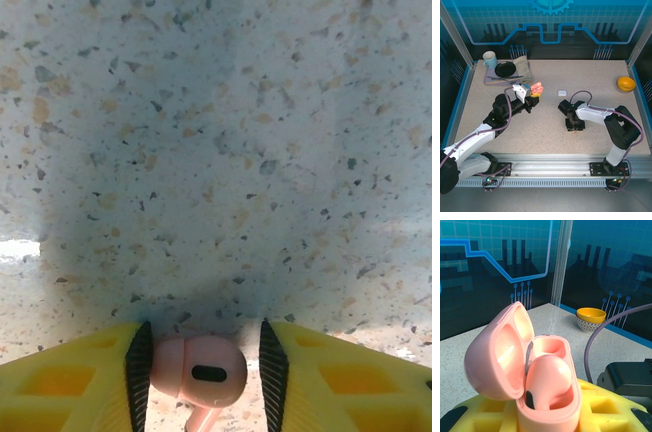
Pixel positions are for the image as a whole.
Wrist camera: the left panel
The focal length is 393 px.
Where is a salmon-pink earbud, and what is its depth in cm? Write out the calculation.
Position in the image: (200, 366)
Edges: (175, 338), (224, 406)
Size in pixels = sqrt((224 - 175)^2 + (406 - 338)^2) = 84 px
Real size ≈ 1.8 cm
Depth = focal length * real size / size in pixels = 393 * 1.8 / 84 = 8.4 cm
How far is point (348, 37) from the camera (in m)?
0.071
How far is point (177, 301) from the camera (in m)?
0.090
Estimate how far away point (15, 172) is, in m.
0.074
